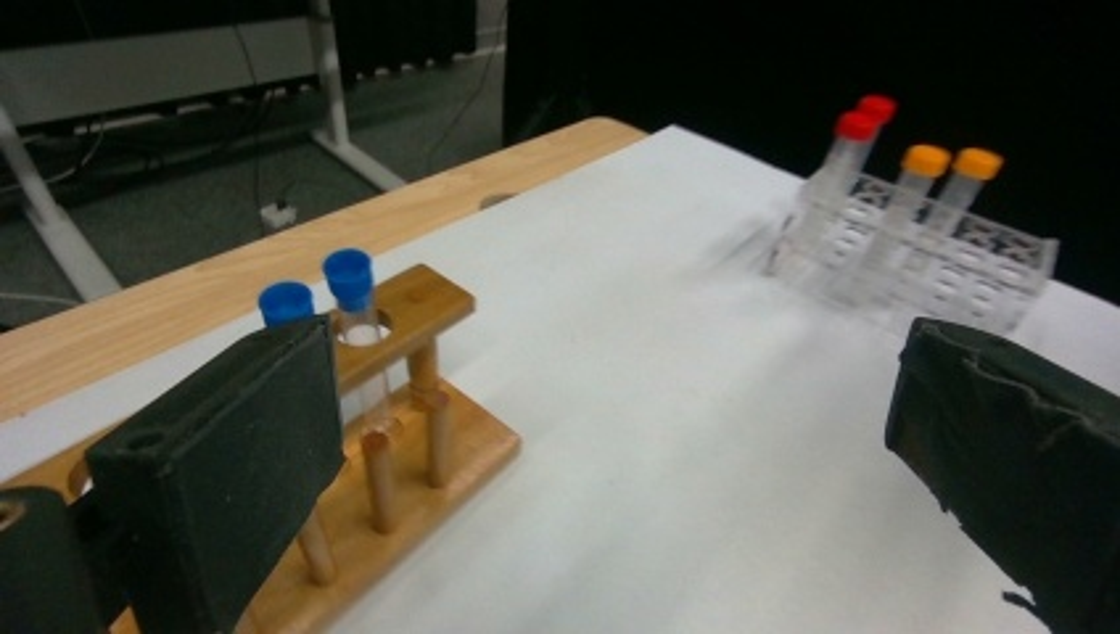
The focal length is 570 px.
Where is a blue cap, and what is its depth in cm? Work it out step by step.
Location: (347, 265)
Endpoints: (347, 249), (347, 310)
Size in pixels = 310 - 249 = 61 px
Physical size: about 2.2 cm
Distance = focal length * physical size / size in pixels = 570 * 2.2 / 61 = 20.6 cm
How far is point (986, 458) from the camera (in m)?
0.070
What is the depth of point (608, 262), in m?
0.430
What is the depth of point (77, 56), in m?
1.254
